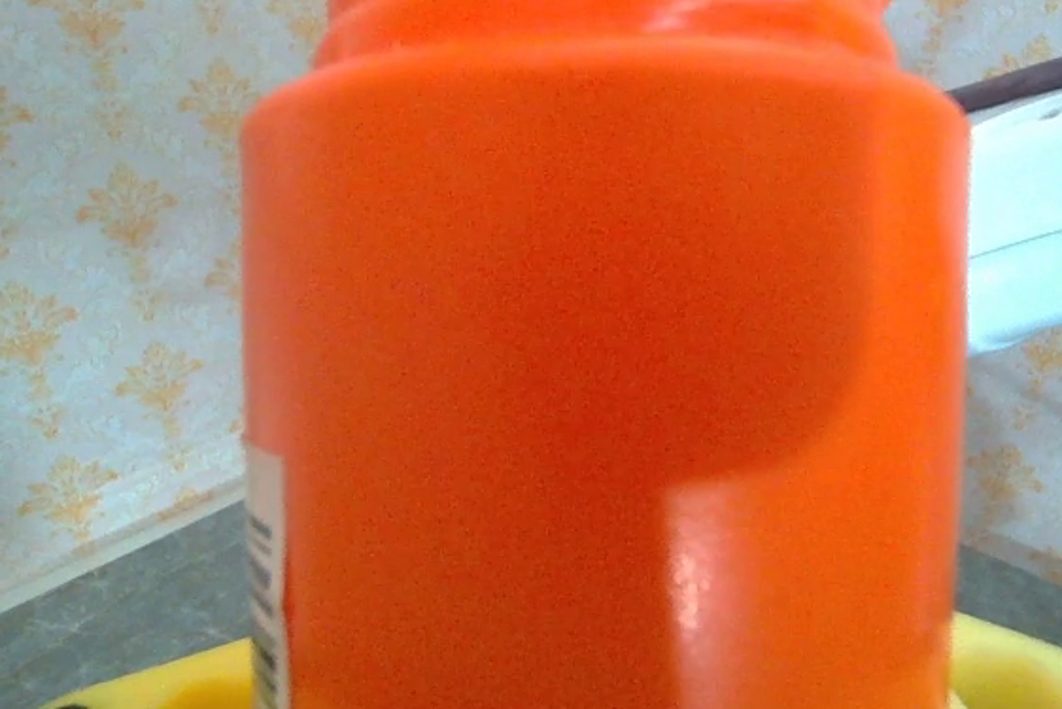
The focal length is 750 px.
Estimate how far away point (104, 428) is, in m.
0.512
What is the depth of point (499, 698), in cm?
4.5
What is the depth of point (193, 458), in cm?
57.3
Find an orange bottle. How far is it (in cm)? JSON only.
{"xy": [607, 191], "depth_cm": 4.3}
